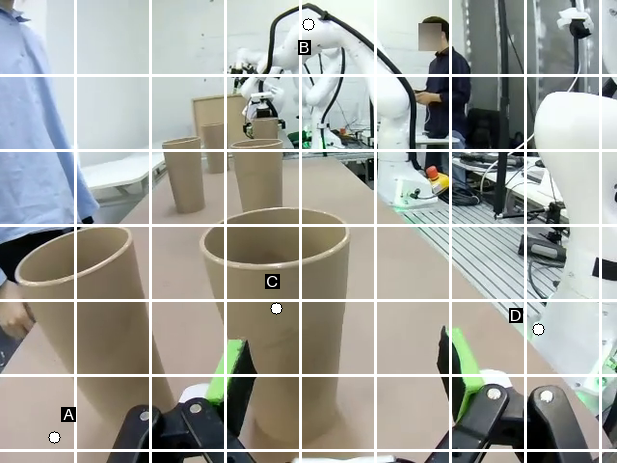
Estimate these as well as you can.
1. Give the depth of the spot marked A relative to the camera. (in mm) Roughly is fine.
About 214 millimetres.
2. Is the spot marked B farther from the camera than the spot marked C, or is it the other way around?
The spot marked B.
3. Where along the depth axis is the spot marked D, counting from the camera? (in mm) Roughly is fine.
About 443 millimetres.
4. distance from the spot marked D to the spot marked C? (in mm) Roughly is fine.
About 469 millimetres.
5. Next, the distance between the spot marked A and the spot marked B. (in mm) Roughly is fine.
About 1250 millimetres.
